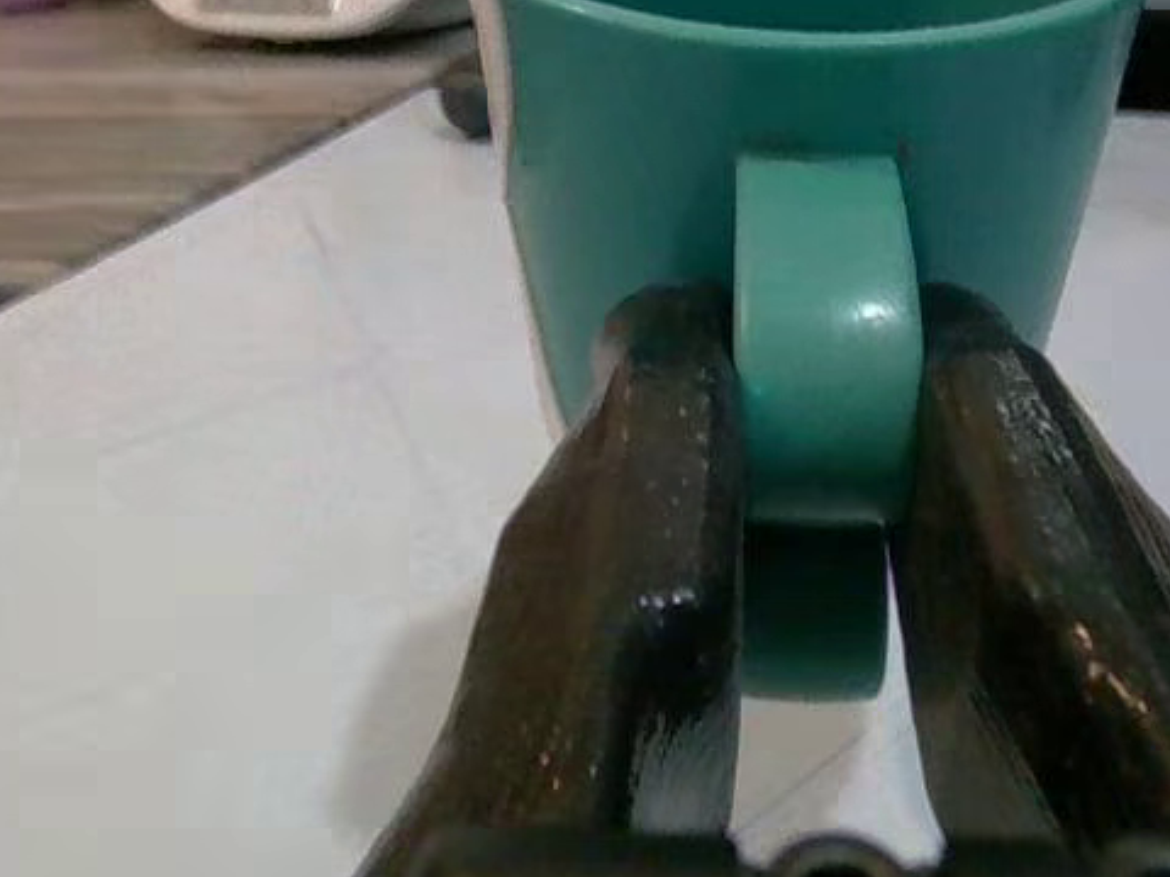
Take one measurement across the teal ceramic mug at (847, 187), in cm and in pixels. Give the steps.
True size ≈ 6.7 cm
Edges: (508, 187), (1088, 187)
Apparent size = 1088 - 508 = 580 px
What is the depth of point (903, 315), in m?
0.077
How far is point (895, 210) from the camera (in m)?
0.084
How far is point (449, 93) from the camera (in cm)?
55.8
